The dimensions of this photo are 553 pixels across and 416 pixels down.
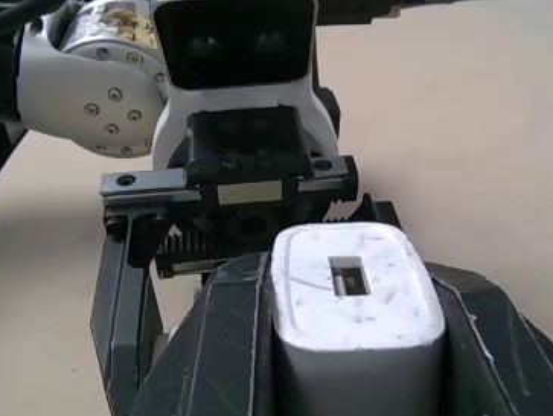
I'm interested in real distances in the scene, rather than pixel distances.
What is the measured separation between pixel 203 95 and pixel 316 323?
11.5 centimetres

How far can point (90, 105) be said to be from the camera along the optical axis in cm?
25.5

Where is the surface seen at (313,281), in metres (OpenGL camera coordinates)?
(0.005, -0.010, -0.082)

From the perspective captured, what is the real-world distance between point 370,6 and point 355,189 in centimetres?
5.1

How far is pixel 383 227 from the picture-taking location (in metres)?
0.093

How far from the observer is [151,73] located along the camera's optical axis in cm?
24.8

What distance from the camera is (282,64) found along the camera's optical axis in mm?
169

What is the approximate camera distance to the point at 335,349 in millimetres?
70

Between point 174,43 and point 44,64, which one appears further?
point 44,64

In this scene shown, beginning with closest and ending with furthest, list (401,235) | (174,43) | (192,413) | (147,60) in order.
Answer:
1. (192,413)
2. (401,235)
3. (174,43)
4. (147,60)

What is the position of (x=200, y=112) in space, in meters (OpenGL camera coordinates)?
(-0.022, 0.028, -0.180)

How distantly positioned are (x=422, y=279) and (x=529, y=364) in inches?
0.78

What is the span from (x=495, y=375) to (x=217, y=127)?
0.417ft

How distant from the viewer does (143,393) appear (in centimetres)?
6.3

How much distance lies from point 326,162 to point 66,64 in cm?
12.7

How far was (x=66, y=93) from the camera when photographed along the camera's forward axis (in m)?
0.252

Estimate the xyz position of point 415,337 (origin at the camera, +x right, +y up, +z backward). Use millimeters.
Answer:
(17, -15, -72)

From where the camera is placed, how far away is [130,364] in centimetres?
13.4

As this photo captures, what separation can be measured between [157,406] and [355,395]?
24 mm

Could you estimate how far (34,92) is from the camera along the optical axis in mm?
252

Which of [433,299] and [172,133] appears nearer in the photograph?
[433,299]

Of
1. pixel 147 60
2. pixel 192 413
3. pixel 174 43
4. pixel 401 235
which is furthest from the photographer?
pixel 147 60

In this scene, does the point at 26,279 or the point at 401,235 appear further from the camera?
the point at 26,279
